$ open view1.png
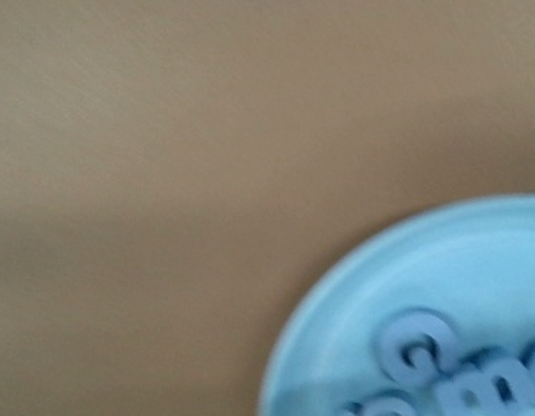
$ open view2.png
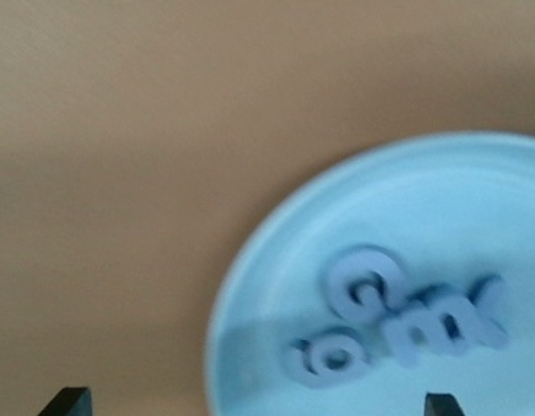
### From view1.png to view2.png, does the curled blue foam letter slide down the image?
no

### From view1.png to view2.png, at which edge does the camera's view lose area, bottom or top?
top

